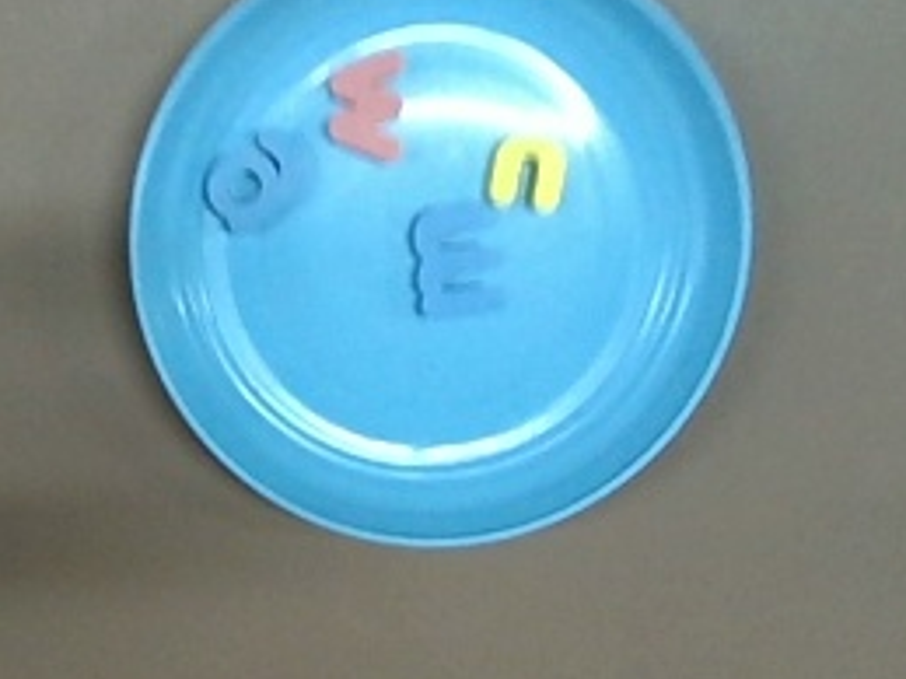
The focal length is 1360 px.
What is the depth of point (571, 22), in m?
0.427
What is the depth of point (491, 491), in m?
0.453
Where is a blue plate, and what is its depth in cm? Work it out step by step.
Pixel: (449, 225)
Edges: (131, 234), (750, 234)
Size in pixels = 750 - 131 = 619 px
Physical size ≈ 19.5 cm
Distance = focal length * physical size / size in pixels = 1360 * 19.5 / 619 = 42.8 cm
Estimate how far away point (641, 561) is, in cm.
47.4
